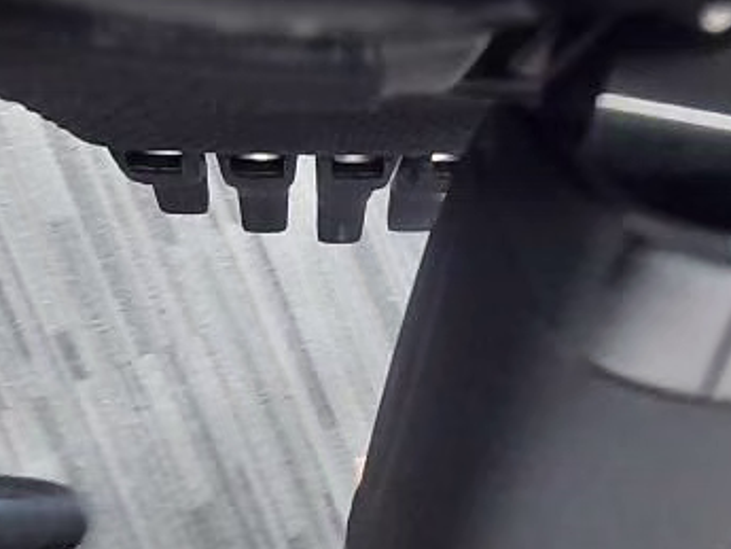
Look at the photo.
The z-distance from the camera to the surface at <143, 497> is 0.55 m.
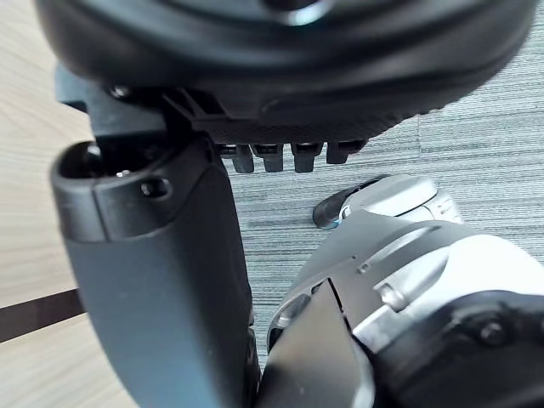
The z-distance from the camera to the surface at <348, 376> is 0.07 m.
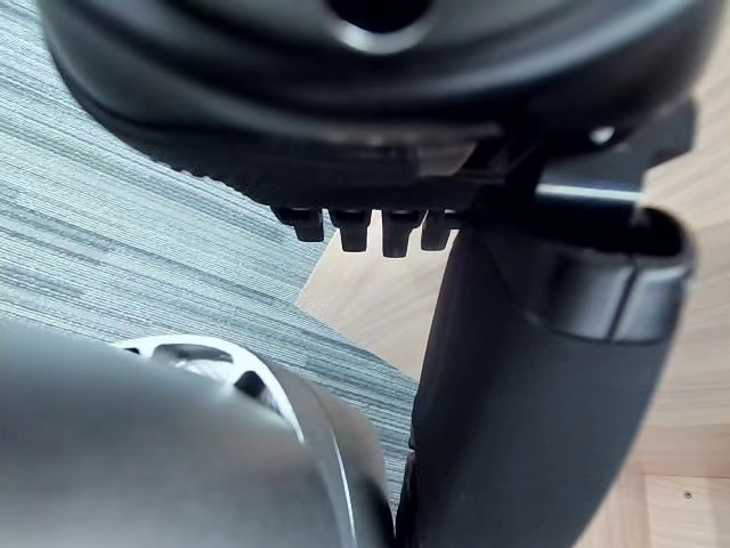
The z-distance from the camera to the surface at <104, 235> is 0.49 m.
